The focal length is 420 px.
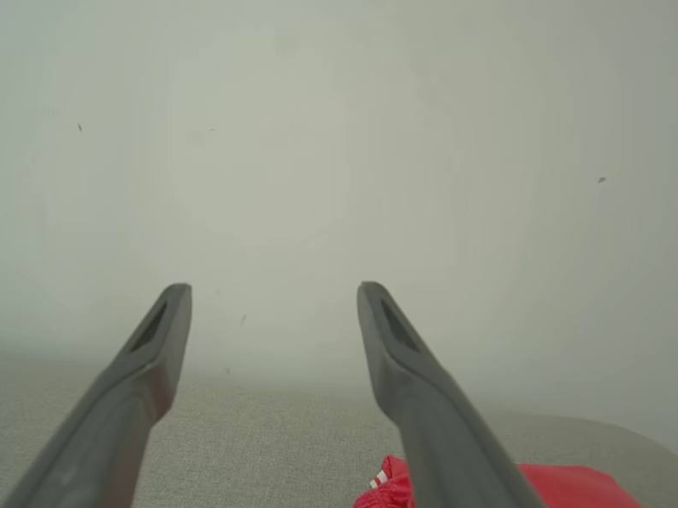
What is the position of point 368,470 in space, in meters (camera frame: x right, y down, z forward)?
(0.022, 0.165, 0.323)

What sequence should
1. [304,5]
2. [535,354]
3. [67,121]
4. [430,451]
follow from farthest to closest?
1. [535,354]
2. [67,121]
3. [304,5]
4. [430,451]

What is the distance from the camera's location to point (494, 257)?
46.9 centimetres

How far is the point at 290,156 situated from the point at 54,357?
47.0 centimetres

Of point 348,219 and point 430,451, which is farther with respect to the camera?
point 348,219

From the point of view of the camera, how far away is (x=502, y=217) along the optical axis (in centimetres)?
45.2

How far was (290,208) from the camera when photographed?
1.512ft

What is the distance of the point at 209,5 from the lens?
38.1 centimetres

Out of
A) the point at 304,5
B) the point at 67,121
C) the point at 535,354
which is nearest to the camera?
the point at 304,5

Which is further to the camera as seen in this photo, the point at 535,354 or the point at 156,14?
the point at 535,354

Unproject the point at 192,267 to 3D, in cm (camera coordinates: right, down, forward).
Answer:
(-18.0, 1.7, 49.8)

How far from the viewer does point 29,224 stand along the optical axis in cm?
48.9

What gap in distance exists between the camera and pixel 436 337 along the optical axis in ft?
1.679

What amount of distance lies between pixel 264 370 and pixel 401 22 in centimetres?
43.2

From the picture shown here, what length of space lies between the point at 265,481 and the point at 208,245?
27.4 cm

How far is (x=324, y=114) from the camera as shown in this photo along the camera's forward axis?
0.419m

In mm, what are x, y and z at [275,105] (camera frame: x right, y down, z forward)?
(-65, -150, 418)

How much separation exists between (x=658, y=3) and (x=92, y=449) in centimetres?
49.6

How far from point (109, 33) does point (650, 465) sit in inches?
25.39

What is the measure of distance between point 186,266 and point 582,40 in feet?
1.515

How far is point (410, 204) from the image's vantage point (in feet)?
1.481

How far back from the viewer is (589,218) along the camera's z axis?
0.447 metres

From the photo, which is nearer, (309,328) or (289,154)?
(289,154)
